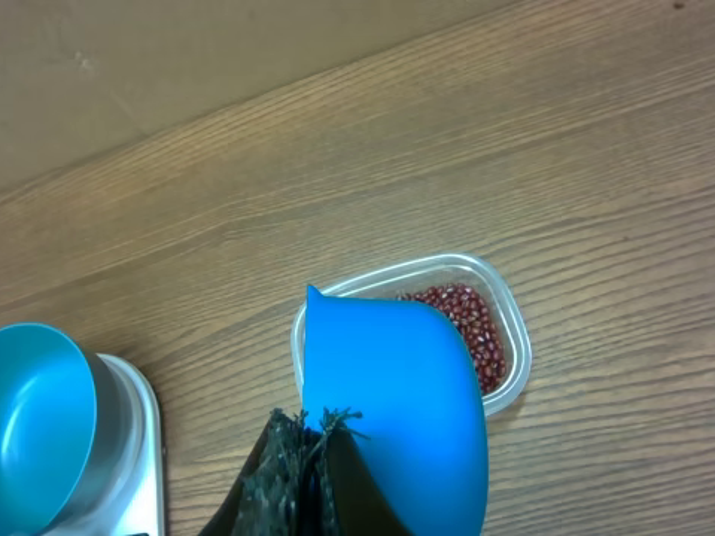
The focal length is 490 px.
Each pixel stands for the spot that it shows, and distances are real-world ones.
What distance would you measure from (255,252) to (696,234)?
14.78 inches

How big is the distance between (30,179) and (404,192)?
1.537 feet

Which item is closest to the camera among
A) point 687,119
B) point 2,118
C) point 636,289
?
point 636,289

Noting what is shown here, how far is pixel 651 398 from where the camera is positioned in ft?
1.200

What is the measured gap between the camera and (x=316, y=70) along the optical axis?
1.768 ft

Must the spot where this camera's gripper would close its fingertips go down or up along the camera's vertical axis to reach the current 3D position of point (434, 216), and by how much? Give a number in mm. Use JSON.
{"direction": "up", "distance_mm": 81}

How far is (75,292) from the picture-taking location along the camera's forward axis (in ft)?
1.635

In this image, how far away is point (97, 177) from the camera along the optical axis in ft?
1.805

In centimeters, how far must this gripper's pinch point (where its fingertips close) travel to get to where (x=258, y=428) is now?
34.1

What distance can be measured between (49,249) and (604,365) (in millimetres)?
567

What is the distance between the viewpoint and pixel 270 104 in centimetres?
53.6

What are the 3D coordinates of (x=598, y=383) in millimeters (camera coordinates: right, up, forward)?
(179, -86, 376)

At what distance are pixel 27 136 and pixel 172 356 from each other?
31.3 centimetres

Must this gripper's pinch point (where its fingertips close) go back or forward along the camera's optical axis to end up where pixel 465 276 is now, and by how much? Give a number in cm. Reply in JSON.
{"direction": "forward", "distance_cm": 27.5}

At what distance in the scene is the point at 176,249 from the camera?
1.615 ft

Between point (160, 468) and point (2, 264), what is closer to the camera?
point (160, 468)

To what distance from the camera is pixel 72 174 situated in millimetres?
561

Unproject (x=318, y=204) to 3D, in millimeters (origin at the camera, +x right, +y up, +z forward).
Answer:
(-40, 63, 478)

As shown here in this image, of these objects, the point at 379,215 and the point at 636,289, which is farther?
the point at 379,215

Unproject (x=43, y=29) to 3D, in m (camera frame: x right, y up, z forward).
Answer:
(-0.287, 0.219, 0.416)

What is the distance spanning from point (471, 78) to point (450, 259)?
0.236 m

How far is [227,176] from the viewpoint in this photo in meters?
0.513

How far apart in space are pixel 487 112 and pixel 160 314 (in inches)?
14.92

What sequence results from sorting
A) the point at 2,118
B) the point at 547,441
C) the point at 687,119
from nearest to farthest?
the point at 547,441
the point at 687,119
the point at 2,118

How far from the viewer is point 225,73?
51.1cm

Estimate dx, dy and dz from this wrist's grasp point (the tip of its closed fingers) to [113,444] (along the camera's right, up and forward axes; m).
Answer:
(-0.180, -0.102, 0.263)

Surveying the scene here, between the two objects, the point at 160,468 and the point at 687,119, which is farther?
the point at 687,119
